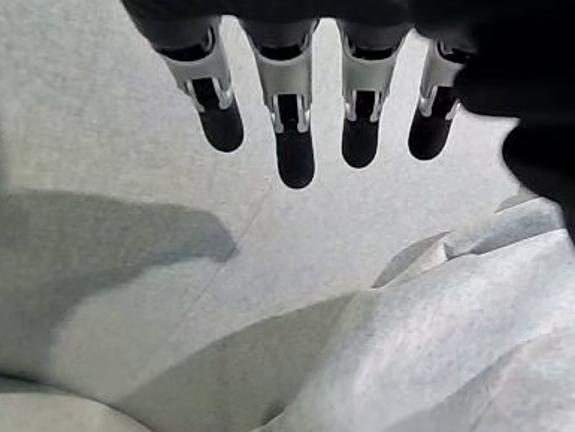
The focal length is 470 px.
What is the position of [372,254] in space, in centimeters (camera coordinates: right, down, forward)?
(4.8, 2.2, 26.1)

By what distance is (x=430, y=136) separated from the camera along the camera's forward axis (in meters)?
0.169

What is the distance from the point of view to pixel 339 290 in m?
0.265

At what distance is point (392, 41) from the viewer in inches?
4.79

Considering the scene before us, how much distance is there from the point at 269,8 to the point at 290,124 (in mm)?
77

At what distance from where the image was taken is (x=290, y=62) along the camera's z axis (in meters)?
0.130

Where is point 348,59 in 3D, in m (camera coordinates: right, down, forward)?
(0.018, -0.047, 0.139)

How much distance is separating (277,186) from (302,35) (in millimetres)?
119

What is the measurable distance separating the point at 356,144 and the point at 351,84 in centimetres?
2.9

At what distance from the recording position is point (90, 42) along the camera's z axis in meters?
0.178

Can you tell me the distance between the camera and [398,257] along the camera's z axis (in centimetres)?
26.9

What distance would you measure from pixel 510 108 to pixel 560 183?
0.038ft

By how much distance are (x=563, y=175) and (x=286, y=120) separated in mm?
109

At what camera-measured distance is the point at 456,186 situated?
259 mm

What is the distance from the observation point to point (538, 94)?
52 mm

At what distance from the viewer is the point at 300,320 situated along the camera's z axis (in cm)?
26.7

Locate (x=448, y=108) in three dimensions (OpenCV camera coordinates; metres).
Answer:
(0.055, -0.037, 0.156)
